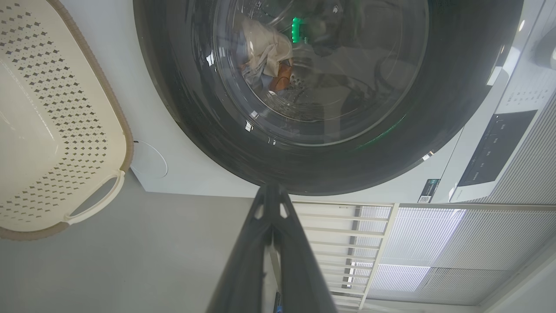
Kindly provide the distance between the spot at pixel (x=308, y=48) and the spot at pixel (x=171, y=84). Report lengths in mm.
around 247 mm
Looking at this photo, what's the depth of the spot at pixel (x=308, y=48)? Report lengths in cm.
around 39.4 cm
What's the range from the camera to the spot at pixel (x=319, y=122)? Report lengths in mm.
around 398 mm
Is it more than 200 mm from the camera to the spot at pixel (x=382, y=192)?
yep
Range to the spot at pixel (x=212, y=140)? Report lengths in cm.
around 35.5 cm
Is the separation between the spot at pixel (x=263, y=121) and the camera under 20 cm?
nope
